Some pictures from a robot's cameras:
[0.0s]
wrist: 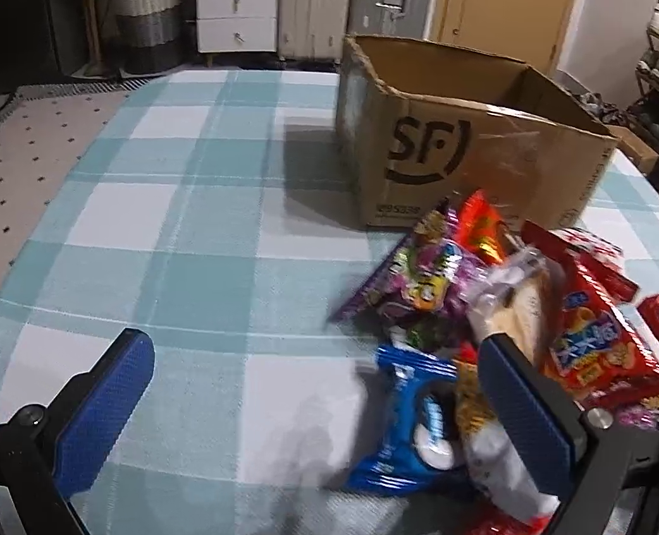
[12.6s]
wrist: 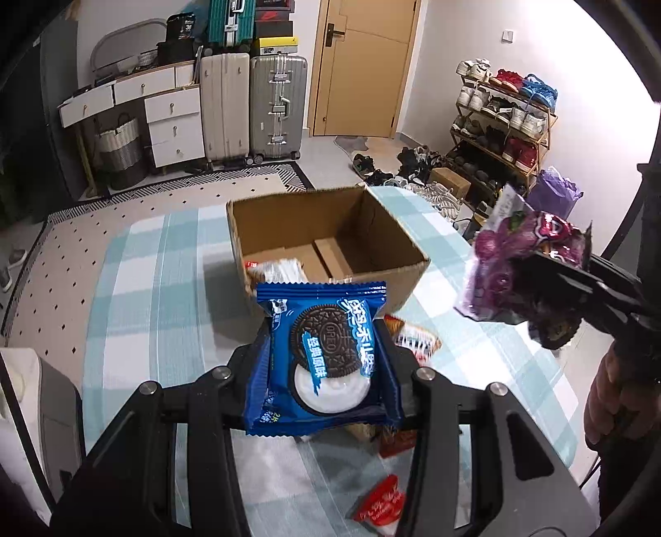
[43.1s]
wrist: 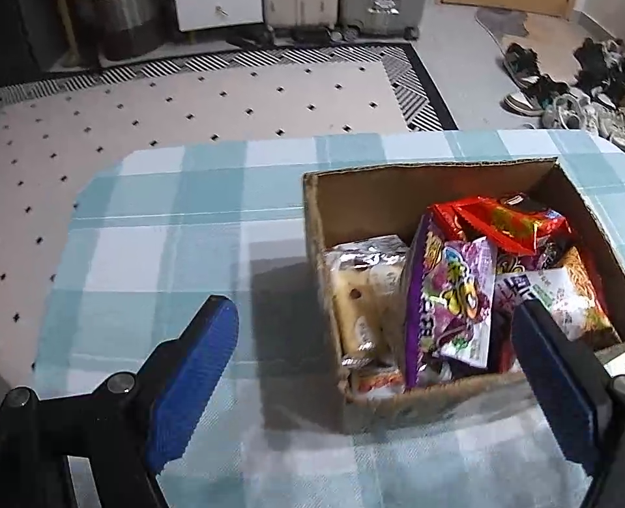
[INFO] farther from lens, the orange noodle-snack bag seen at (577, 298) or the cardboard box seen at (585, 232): The cardboard box.
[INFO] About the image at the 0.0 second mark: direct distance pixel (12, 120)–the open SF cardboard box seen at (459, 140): 2215 mm.
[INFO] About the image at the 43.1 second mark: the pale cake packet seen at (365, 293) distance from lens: 292 mm.
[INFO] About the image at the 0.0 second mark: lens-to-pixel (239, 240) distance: 309 mm.
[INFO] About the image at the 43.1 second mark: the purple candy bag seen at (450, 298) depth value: 245 mm.
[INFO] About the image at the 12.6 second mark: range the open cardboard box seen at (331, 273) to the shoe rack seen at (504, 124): 1821 mm.
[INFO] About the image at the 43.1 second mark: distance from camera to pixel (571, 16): 2246 mm.
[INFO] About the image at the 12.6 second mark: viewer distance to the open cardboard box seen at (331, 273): 441 mm.
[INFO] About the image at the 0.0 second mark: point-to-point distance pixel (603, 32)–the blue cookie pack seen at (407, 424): 3319 mm.
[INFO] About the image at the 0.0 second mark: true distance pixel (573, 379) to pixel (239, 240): 264 mm.
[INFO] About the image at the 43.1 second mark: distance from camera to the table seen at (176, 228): 433 mm.
